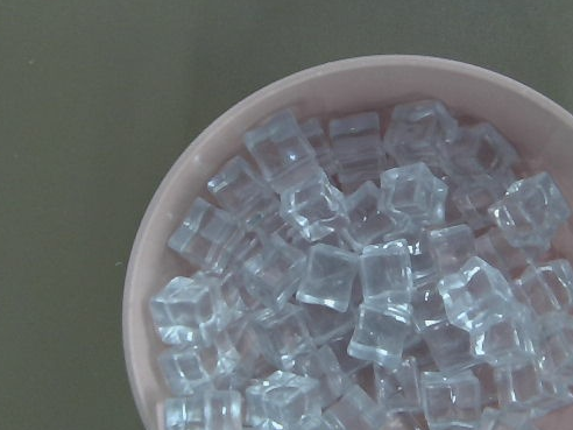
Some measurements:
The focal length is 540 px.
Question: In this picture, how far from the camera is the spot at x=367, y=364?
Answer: Approximately 24.4 cm.

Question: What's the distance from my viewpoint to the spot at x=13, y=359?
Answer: I'd say 33.1 cm.

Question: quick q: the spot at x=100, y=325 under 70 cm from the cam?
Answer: yes

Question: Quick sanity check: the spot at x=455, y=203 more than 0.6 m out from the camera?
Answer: no

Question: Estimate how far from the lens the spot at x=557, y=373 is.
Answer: It's about 22.1 cm away.

